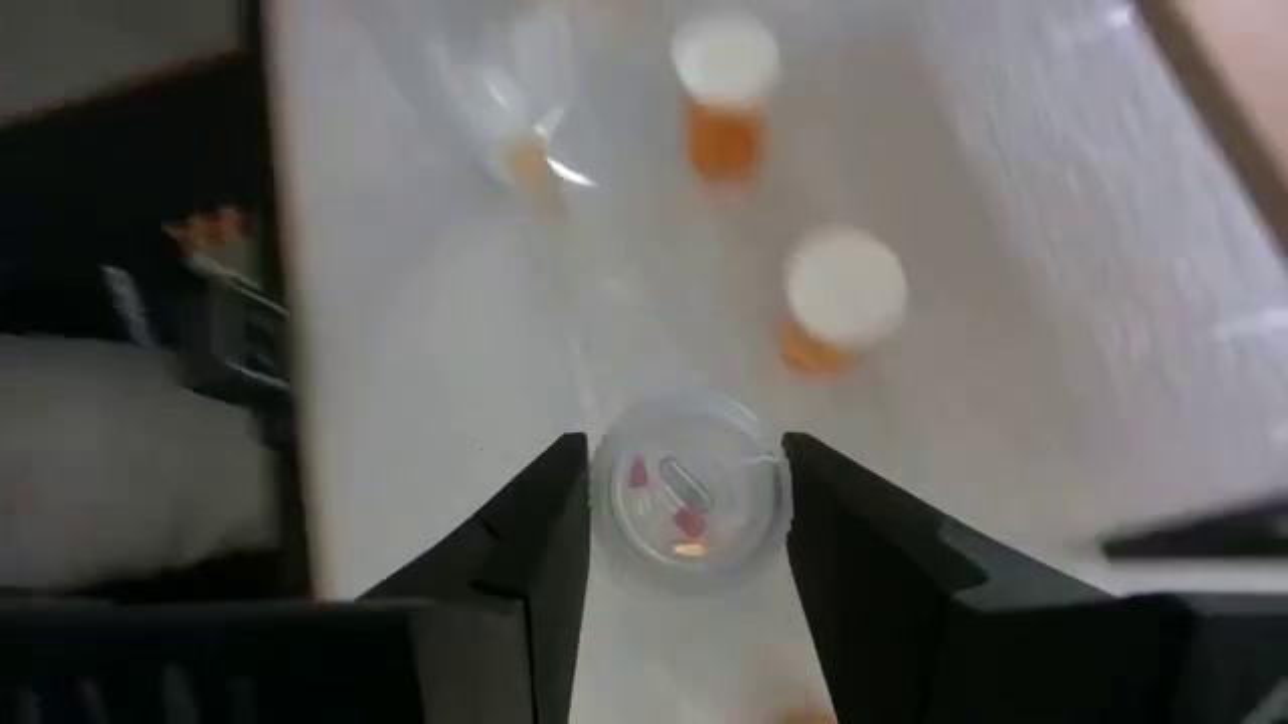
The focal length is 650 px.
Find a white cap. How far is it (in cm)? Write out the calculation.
Pixel: (848, 282)
Endpoints: (785, 286), (906, 286)
Apparent size = 906 − 785 = 121 px
Real size ≈ 4.5 cm
Depth = focal length × real size / apparent size = 650 × 4.5 / 121 = 24.2 cm
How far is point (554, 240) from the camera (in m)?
0.345
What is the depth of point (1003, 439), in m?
0.288
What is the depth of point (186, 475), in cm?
49.4
